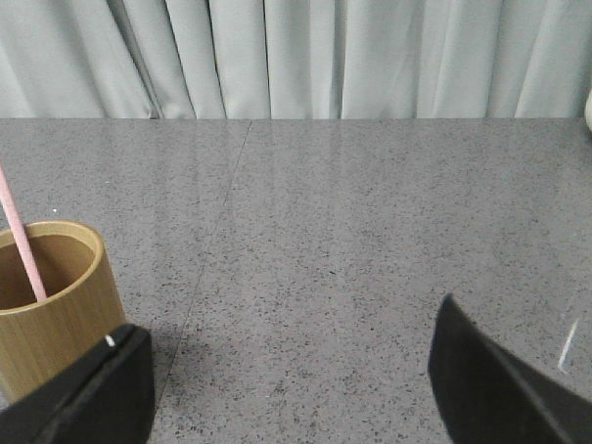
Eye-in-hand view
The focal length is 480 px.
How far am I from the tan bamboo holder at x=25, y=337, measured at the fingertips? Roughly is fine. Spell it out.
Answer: one hundred eighty-nine millimetres
